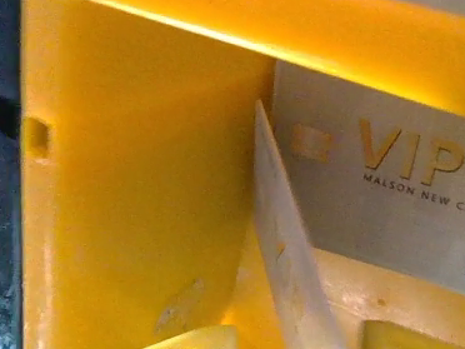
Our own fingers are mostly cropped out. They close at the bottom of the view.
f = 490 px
Say how the jaws should travel, in their own frame, to arrive at the orange bin at [136, 141]. Measure in centimetres. A rough figure will do. Say it as you would aloud.
=> three centimetres to the left, then three centimetres up, then two centimetres forward
What two moves in the plane at right angles to the fingers would put the TCP in line with the grey card at [449, 192]? Measure in centimetres. A rough figure will do. Say it as you would aloud.
=> four centimetres to the right, then one centimetre up
How deep is the grey card at [449, 192] relative to the fingertips, in the gripper's pointing direction? Measure in centimetres. A rough figure will do. Say it as you would aloud.
=> four centimetres
